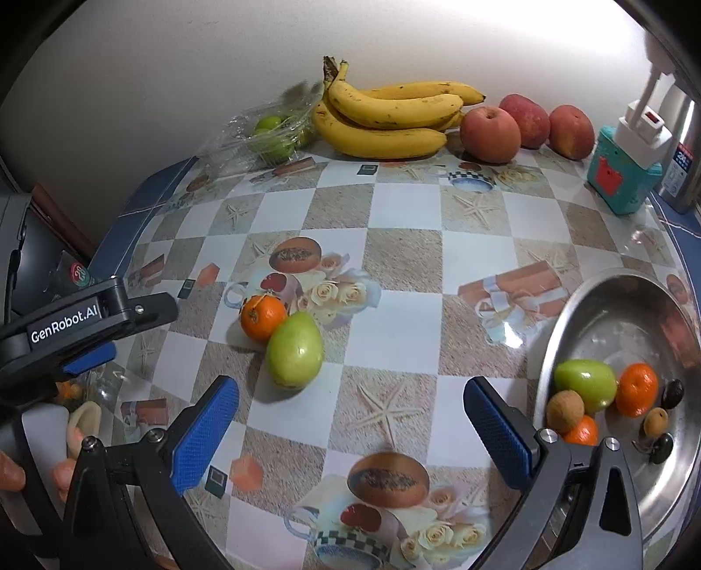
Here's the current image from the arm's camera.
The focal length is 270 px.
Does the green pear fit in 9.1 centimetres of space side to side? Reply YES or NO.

YES.

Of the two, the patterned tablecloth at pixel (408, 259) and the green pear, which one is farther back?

The patterned tablecloth.

